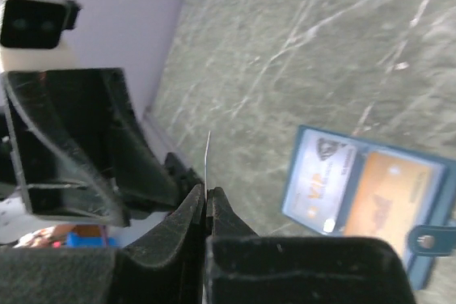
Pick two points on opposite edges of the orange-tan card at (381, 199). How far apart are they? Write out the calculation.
Real size: about 5.3 cm
Edge pixels: (356, 191), (419, 212)
Size in the image = sqrt((419 - 356)^2 + (212 - 191)^2) = 66 px
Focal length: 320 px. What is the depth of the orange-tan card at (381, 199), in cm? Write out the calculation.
Distance from the camera = focal length * real size / size in the image = 320 * 5.3 / 66 = 25.7 cm
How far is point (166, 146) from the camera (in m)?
0.658
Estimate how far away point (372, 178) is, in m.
0.276
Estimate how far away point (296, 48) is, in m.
0.382
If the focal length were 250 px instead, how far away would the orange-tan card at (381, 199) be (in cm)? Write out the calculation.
Distance from the camera = focal length * real size / size in the image = 250 * 5.3 / 66 = 20.1 cm
